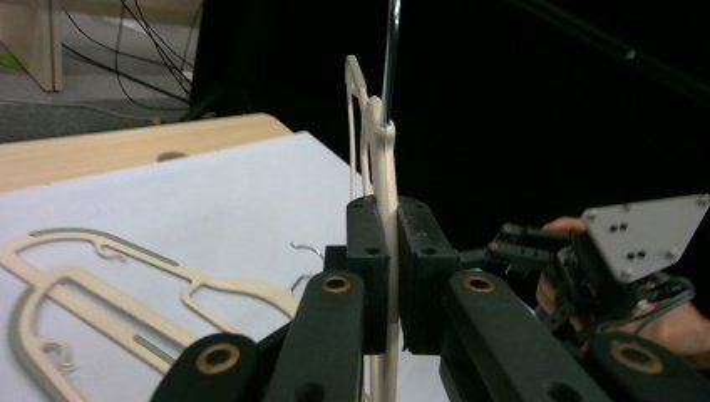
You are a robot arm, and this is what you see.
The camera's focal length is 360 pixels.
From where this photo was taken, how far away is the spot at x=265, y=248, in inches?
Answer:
16.4 inches
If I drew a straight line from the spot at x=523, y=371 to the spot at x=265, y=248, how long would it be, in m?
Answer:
0.389 metres
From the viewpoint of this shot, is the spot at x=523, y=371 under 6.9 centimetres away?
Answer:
Yep
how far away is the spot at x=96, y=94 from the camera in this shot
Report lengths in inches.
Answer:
59.8 inches
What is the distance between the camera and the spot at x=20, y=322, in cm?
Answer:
25.9 centimetres
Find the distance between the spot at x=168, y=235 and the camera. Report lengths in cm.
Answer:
37.3 centimetres
